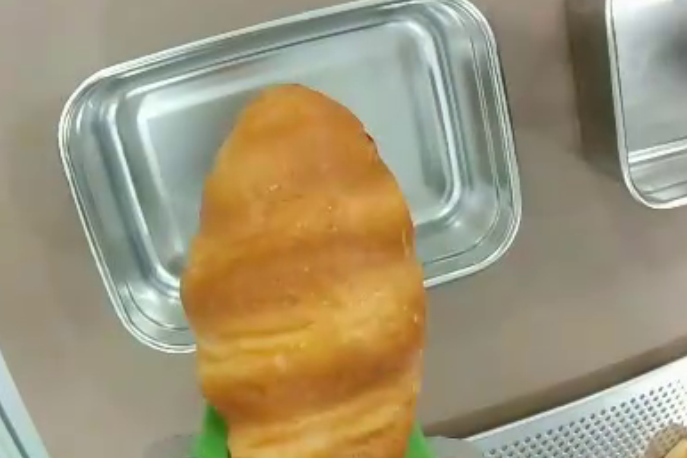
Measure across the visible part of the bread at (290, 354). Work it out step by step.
Real size ≈ 4.0 cm
Edge pixels: (198, 354), (420, 354)
Size in pixels = 420 − 198 = 222 px
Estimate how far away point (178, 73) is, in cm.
28.3
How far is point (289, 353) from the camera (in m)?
0.105
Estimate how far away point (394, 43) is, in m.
0.299
